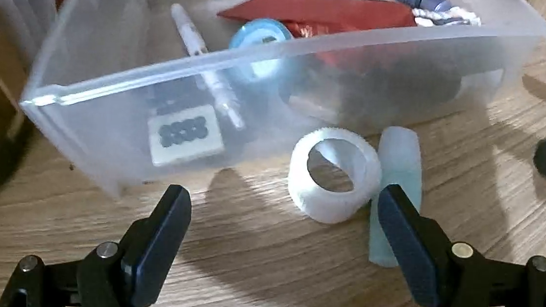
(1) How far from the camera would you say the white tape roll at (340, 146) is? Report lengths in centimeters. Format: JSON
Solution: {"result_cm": 13.4}
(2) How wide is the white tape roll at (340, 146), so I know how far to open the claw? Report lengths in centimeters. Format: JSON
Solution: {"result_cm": 4.1}
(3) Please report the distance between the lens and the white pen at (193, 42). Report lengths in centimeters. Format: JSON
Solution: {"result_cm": 16.8}
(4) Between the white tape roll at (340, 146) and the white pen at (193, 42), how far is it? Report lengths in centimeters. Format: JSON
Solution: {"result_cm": 10.3}
